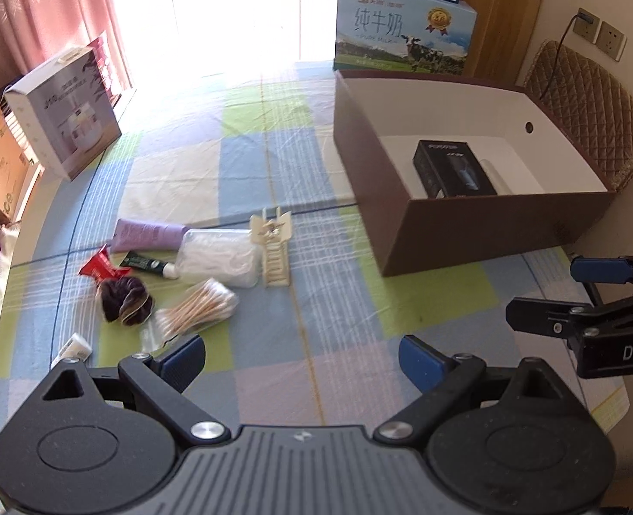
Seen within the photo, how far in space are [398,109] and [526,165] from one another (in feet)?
0.850

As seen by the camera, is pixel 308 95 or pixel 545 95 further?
pixel 545 95

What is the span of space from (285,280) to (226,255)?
65 millimetres

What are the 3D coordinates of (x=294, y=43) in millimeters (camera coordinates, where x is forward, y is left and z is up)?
(1477, 107, 1166)

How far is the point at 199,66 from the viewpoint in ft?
4.732

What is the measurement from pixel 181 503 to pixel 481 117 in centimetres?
59.4

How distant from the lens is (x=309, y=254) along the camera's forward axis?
1.165 ft

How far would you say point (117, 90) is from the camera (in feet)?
1.795

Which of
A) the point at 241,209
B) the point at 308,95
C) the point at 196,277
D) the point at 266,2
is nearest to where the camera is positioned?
the point at 196,277

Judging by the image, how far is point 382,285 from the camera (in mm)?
335

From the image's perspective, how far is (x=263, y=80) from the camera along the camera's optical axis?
1.907 feet

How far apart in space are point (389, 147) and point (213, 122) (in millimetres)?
292

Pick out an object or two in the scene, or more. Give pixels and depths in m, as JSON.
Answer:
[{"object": "cream comb-like clip", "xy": [275, 249], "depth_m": 0.319}, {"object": "red sachet", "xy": [100, 266], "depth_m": 0.302}, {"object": "brown box", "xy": [472, 240], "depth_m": 0.307}, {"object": "dark hair scrunchie", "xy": [126, 299], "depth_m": 0.268}, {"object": "white appliance box", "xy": [65, 111], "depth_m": 0.339}, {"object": "small white tube", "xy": [72, 348], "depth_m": 0.247}]

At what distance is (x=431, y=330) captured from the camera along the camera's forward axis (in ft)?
1.006

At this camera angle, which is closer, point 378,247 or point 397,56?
point 378,247

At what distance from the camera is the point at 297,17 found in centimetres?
134.8

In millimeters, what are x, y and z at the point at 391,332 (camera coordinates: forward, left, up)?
(305, -74, -74)

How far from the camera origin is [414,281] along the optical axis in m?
0.339
